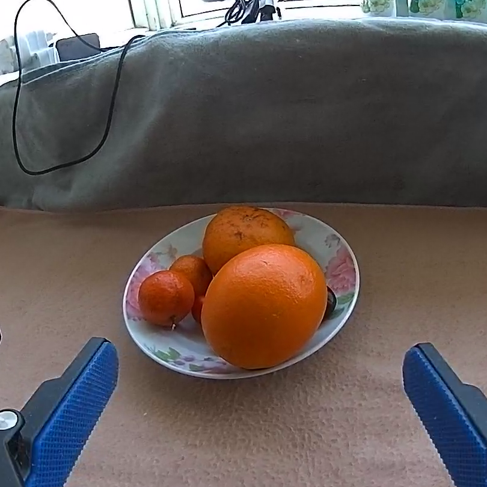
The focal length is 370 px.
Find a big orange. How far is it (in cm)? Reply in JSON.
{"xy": [263, 308], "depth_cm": 18.7}
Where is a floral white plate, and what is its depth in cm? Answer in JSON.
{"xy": [180, 349], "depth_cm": 24.4}
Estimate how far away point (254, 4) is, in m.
0.330
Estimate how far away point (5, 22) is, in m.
0.462
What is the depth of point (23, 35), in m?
0.348
